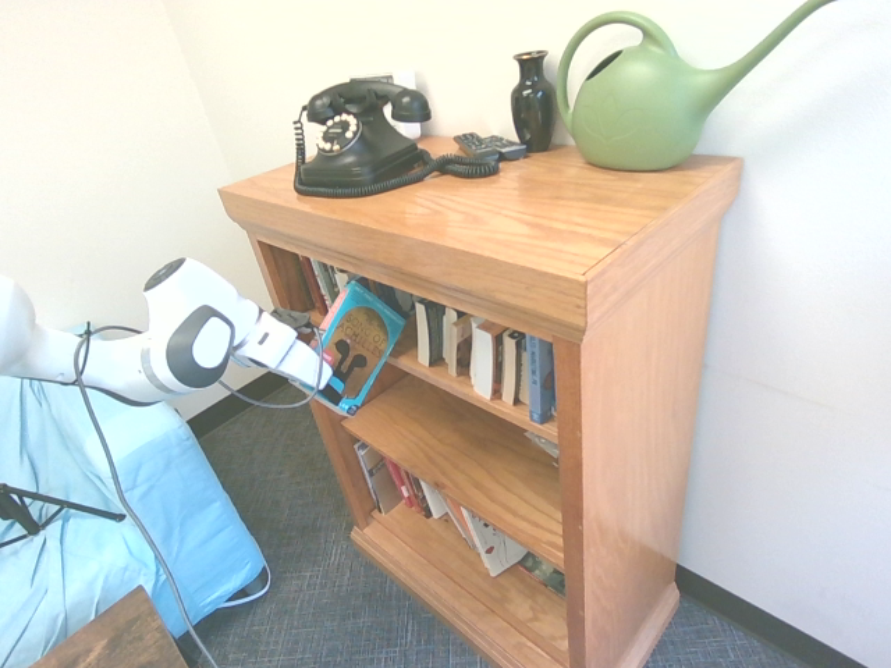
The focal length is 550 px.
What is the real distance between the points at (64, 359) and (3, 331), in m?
0.154
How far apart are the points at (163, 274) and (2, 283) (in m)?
0.201
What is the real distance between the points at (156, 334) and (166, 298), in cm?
4.8
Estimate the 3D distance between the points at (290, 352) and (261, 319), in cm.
6.6
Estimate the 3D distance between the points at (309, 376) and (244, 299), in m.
0.143
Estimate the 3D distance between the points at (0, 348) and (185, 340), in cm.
18.5
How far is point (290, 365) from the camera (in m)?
0.774
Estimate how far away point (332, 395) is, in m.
0.921
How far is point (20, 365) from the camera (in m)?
0.572
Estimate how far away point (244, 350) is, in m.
0.779
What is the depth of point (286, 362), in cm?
77.5
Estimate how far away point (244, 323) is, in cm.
76.9
